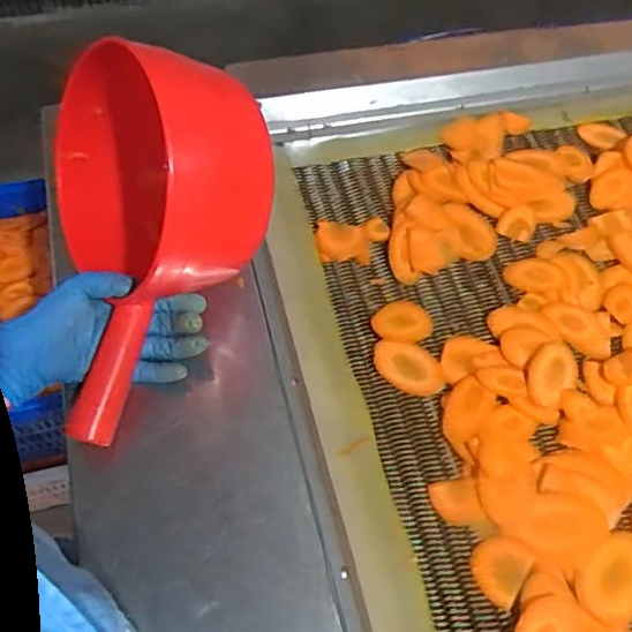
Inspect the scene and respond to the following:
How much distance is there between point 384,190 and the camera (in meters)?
0.749

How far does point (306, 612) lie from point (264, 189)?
12.63 inches

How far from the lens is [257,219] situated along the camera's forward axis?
537 millimetres

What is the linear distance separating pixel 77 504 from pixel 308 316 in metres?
0.259

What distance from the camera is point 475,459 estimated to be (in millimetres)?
592

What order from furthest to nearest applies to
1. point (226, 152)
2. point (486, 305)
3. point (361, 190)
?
point (361, 190)
point (486, 305)
point (226, 152)

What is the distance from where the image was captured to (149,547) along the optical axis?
50.4cm

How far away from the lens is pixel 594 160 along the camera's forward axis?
766 millimetres

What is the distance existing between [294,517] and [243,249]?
21.7 cm

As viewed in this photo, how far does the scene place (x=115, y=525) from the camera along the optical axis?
1.677ft

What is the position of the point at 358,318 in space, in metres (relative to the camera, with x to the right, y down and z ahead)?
(0.042, 0.003, 0.666)

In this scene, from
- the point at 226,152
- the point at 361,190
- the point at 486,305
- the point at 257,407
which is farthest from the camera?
the point at 361,190

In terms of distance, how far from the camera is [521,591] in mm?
538

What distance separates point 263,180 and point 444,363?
0.253 metres

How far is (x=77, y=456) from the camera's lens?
21.02 inches

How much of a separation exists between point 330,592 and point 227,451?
0.135 meters

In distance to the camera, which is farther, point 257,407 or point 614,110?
point 614,110

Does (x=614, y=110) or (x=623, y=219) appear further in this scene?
(x=614, y=110)

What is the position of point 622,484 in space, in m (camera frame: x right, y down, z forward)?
(0.268, 0.148, 0.584)

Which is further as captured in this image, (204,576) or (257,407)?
(257,407)

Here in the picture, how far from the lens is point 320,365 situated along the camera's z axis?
2.002 ft

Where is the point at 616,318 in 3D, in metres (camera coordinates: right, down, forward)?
(0.300, 0.003, 0.667)

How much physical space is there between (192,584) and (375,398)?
0.232 m
